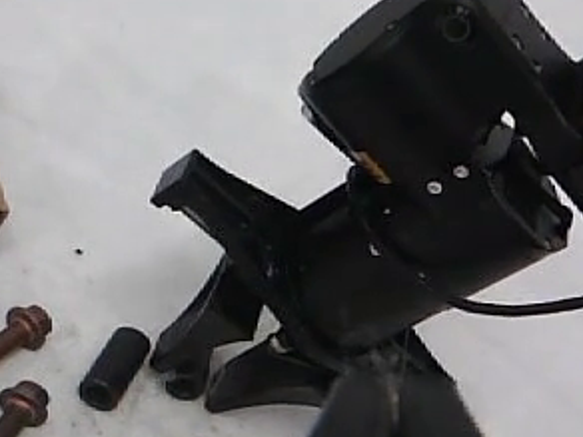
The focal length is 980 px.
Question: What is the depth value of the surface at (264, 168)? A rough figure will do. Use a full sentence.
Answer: The z-distance from the camera to the surface at (264, 168) is 23 in.

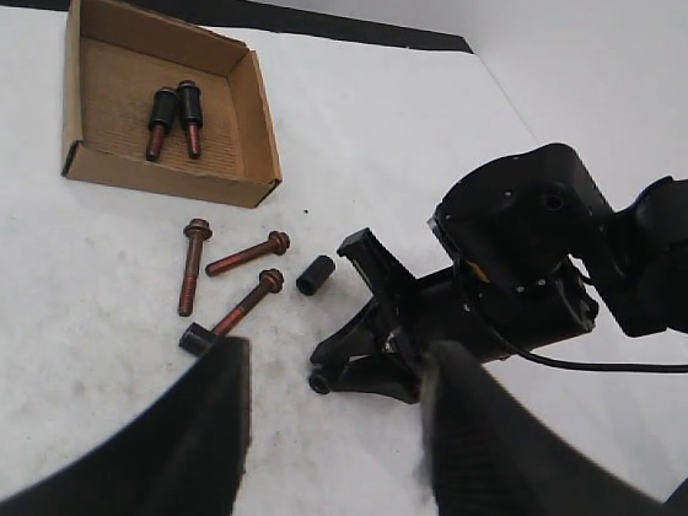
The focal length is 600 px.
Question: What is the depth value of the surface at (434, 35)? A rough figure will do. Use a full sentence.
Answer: The z-distance from the camera to the surface at (434, 35) is 34 in.

